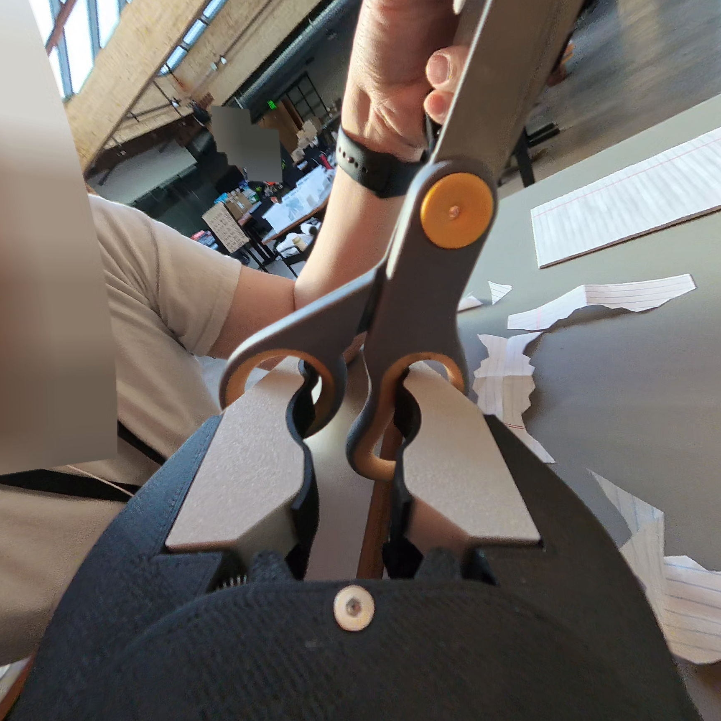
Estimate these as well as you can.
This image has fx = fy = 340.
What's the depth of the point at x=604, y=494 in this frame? 7.1 inches
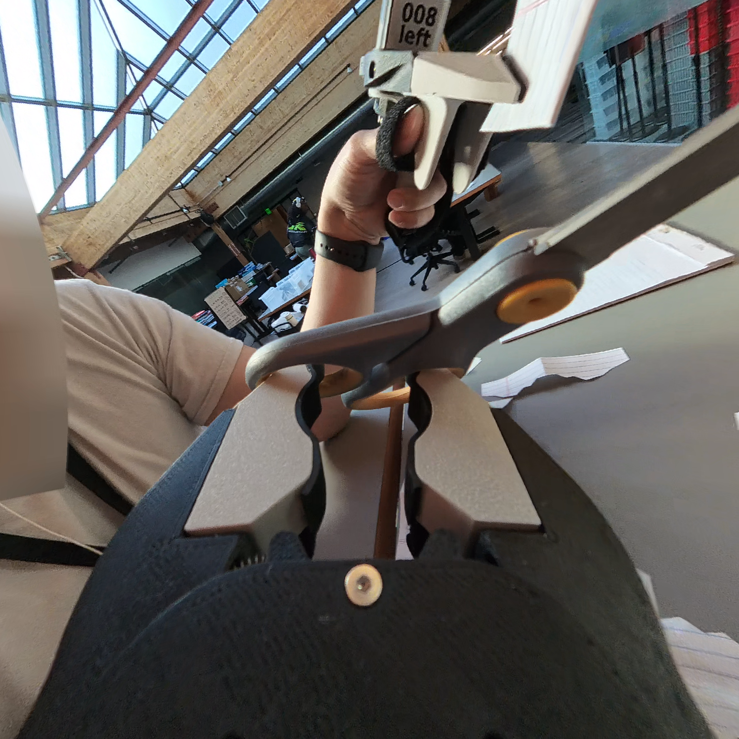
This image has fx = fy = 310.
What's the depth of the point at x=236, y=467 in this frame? 2.9 inches
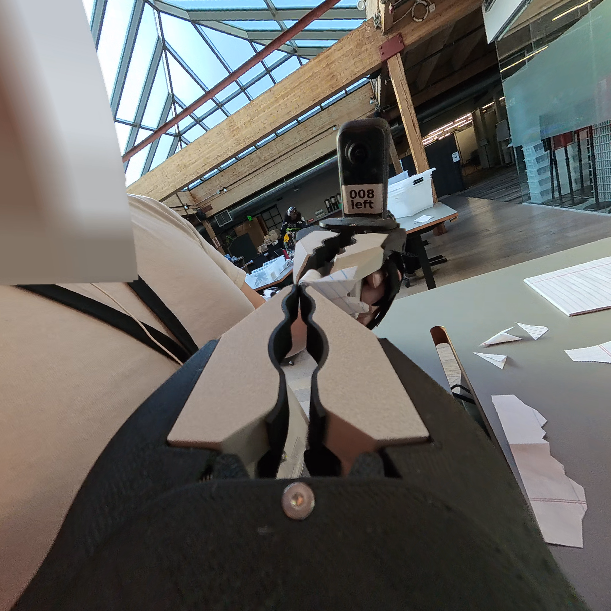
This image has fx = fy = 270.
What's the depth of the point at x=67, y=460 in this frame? 6.3 inches
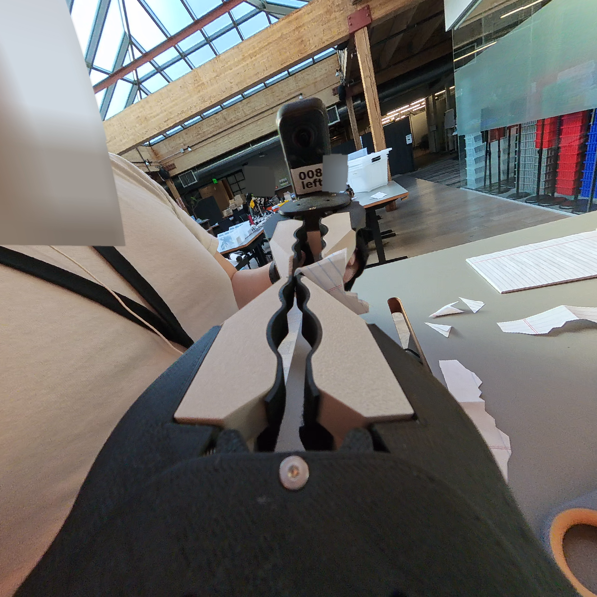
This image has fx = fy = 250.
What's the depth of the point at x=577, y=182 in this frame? 106.0 inches
